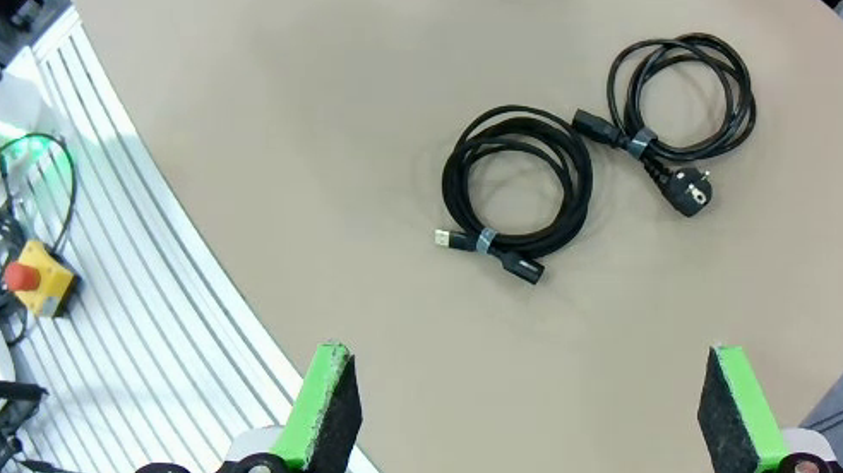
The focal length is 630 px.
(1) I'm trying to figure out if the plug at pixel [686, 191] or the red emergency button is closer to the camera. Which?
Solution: The plug.
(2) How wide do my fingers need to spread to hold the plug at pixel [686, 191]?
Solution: Something like 3.8 centimeters.
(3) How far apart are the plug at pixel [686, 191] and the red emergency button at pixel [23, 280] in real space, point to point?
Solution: I'd say 76.8 centimeters.
